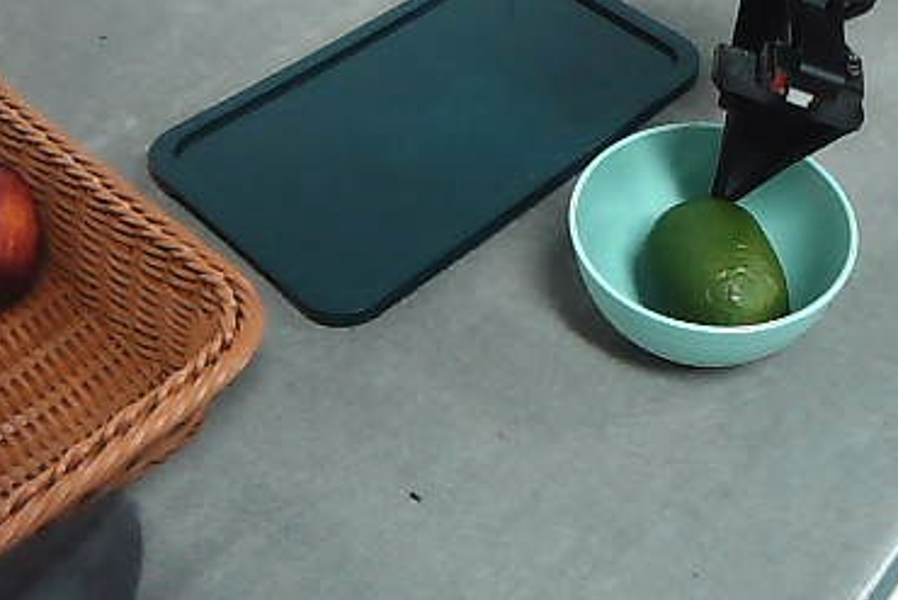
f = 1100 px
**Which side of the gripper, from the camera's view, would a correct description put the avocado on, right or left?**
Right.

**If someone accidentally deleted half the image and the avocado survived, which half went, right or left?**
Left.

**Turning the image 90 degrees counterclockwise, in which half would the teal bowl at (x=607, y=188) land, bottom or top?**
Top.

